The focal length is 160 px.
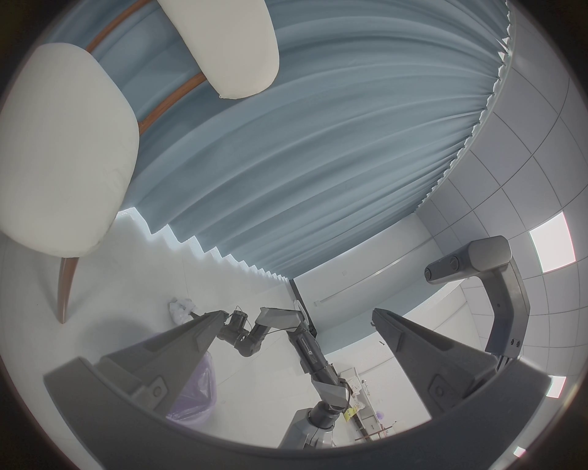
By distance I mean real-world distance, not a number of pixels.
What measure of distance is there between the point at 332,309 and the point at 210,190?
266.9 cm

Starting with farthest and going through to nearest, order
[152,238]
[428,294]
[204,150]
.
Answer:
[428,294], [152,238], [204,150]

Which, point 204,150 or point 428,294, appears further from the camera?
point 428,294

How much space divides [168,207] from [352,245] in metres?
2.584

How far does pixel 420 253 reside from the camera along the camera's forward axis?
96.65 inches

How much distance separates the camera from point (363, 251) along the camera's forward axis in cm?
272.4

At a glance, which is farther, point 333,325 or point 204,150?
point 333,325

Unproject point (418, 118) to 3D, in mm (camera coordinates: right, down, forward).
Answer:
(730, -692, 649)

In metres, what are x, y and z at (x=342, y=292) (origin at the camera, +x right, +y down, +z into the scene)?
(0.838, 0.986, 2.612)

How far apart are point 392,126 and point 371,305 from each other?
2.637 meters

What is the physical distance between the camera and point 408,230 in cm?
262.3

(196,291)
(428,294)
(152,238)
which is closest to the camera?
(152,238)

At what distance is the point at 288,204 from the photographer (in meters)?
0.892

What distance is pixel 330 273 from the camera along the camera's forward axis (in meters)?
2.754

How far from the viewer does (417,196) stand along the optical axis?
1943 millimetres

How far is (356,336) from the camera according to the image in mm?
1518

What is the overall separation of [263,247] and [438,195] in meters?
2.779

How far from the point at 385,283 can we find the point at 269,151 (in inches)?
110.57

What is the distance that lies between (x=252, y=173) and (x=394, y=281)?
2.853m

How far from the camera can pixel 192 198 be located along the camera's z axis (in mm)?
550

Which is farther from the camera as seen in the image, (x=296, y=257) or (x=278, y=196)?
(x=296, y=257)

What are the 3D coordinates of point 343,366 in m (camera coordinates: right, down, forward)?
(0.808, 2.156, 2.088)

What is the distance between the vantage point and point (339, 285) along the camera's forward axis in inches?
104.57
